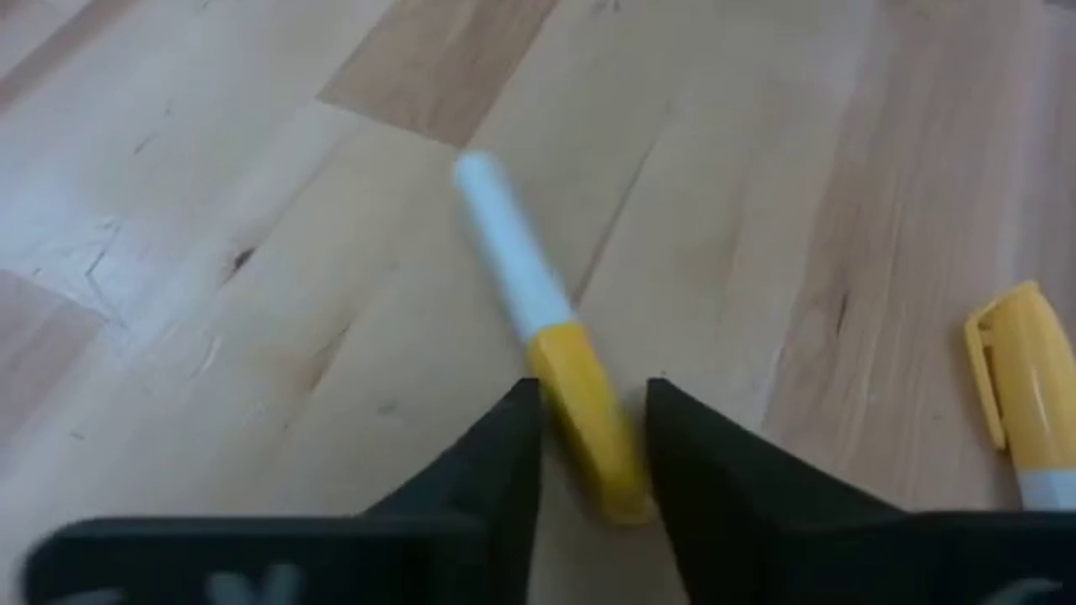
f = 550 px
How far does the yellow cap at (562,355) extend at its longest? Around 37 mm, longest side.
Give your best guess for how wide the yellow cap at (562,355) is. About 10 mm, judging by the image.
